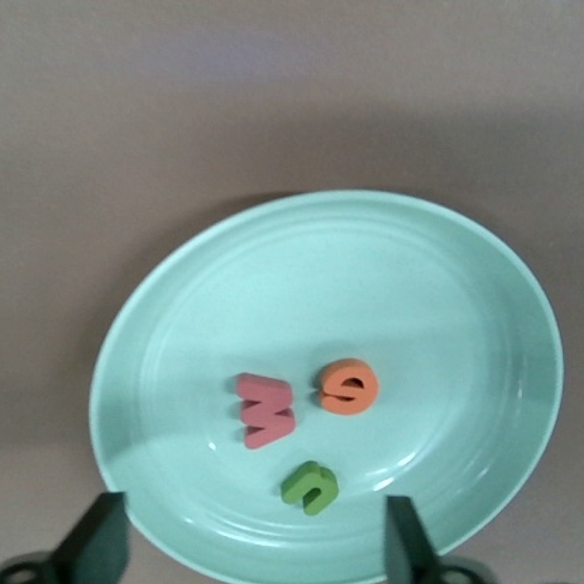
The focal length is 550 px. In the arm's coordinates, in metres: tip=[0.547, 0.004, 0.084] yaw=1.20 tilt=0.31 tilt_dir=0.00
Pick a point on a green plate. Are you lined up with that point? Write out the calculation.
Green plate: at (435, 303)
Where the gripper would land: (247, 388)
Offset right in the picture ~ 0.082 m
Offset up in the picture ~ 0.033 m
Picture right, in the arm's axes = (cos(yaw), sin(yaw)) = (cos(1.20), sin(1.20)) = (0.362, 0.932)
Picture up, in the arm's axes = (-sin(yaw), cos(yaw)) = (-0.932, 0.362)
Move = offset right * picture right + offset up * picture up = 0.082 * (0.362, 0.932) + 0.033 * (-0.932, 0.362) = (-0.001, 0.088) m
Goal = tip + move = (0.547, 0.004) + (-0.001, 0.088) = (0.546, 0.092) m
Length of the move = sqrt((-0.001)**2 + 0.088**2) = 0.088 m
Lined up (within 0.02 m)? 0.088 >= 0.02, so no
